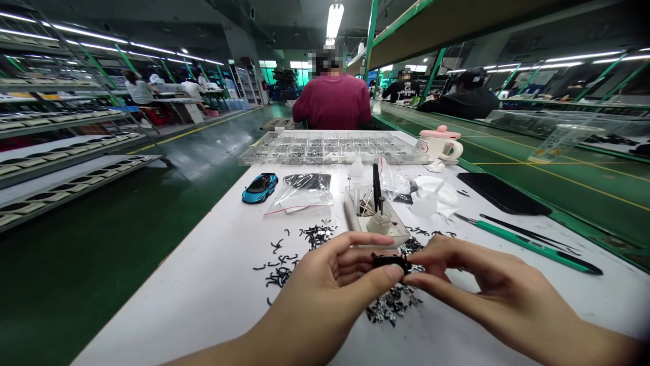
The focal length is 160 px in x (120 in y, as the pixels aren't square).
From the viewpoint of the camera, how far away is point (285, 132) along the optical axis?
675 millimetres

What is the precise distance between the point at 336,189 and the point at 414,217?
164 millimetres

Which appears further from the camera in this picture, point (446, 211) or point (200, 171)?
point (200, 171)

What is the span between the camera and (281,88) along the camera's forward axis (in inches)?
282.91

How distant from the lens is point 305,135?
0.64m

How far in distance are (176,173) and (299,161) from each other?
2193mm

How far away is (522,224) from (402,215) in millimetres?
201

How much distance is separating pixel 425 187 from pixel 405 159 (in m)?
0.20

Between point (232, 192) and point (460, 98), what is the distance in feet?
6.14

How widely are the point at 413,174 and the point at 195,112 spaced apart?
479.2 centimetres

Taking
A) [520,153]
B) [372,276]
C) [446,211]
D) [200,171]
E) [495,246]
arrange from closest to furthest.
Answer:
[372,276] → [495,246] → [446,211] → [520,153] → [200,171]

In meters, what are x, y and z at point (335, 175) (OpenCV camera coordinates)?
(0.009, -0.026, 0.407)

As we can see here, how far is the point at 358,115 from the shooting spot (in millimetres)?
1085

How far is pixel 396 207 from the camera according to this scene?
30.3 centimetres

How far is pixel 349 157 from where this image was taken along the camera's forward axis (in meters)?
0.46

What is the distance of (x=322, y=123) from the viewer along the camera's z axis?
43.48 inches

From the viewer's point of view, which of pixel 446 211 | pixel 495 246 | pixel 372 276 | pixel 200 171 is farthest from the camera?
pixel 200 171

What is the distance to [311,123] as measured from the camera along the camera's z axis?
1.15 meters

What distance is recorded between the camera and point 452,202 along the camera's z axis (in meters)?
0.30

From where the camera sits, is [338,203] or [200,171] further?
[200,171]

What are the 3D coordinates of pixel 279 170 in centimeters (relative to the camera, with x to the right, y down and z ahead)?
(-13.6, -4.4, 42.1)

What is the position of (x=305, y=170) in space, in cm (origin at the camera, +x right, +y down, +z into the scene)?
(-7.0, -4.5, 42.5)
